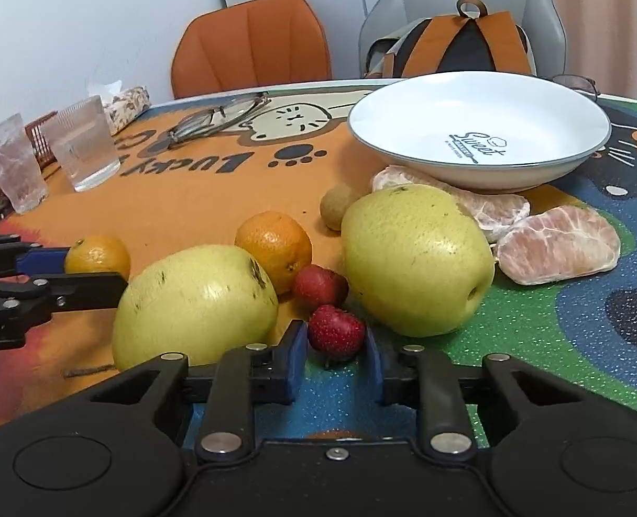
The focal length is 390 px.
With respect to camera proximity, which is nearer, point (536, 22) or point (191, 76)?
point (536, 22)

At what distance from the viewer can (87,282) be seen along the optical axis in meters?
0.165

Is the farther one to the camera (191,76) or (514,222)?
(191,76)

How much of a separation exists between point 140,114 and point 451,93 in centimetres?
59.4

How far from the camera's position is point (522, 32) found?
580 millimetres

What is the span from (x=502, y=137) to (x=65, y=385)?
363 millimetres

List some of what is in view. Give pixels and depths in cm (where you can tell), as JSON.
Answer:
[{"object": "backpack", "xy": [462, 43], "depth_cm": 63.1}, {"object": "empty white plate", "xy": [431, 127], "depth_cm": 31.7}, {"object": "small brown fruit", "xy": [334, 205]}, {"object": "orange chair", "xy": [253, 43], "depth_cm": 103.0}]

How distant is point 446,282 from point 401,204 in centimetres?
3.7

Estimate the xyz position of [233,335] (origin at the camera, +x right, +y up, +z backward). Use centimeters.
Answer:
(-3.2, -2.9, -14.5)

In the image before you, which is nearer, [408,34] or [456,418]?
[456,418]

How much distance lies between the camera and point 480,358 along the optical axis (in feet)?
0.508

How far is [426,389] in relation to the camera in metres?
0.078

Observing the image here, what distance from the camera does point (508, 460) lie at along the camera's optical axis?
49 millimetres

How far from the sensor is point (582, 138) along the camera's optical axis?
230mm

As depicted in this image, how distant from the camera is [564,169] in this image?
0.196 meters

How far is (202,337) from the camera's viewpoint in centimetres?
13.9

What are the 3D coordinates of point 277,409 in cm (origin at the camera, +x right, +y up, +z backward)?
(-1.8, -6.5, -15.8)

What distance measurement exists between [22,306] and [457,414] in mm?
164
